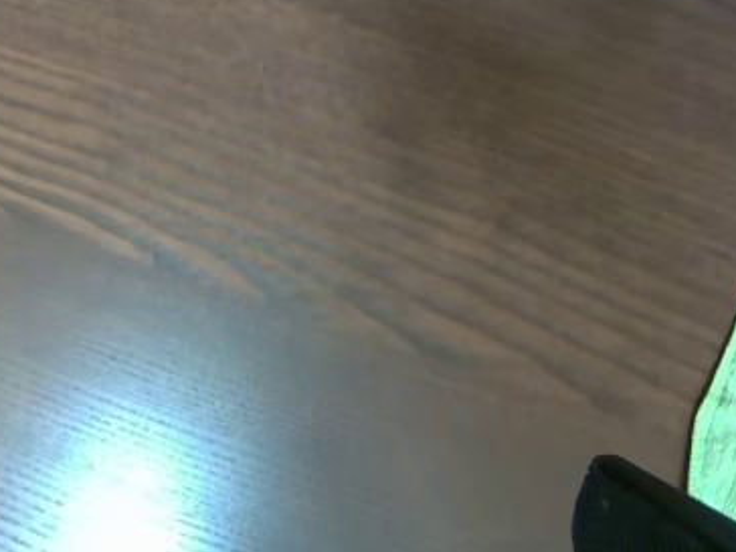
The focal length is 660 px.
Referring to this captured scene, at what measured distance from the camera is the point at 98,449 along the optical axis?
0.308 metres

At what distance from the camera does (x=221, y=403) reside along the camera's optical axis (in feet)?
1.030

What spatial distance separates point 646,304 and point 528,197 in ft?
0.246

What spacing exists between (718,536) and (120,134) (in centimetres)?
29.5

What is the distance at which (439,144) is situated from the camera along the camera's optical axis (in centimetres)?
32.1

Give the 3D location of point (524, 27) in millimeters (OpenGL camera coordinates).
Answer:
(73, 119, -324)

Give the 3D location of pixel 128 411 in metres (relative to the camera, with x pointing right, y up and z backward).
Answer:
(-0.117, -0.066, -0.309)

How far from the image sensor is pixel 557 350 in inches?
12.99

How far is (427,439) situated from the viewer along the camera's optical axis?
1.066 ft

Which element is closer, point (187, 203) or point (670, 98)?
point (187, 203)

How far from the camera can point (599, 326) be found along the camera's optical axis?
33.2 cm

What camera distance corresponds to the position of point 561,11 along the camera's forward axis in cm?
32.6

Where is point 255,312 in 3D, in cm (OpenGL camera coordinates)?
(-5.5, -1.7, -31.4)

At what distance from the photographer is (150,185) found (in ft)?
1.008

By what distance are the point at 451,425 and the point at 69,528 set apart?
193 mm

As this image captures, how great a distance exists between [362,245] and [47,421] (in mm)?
177

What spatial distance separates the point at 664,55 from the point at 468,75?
9.3 centimetres

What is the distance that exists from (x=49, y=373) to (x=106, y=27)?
0.173 metres

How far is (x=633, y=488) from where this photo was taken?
0.289ft

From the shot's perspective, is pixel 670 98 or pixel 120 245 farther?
pixel 670 98
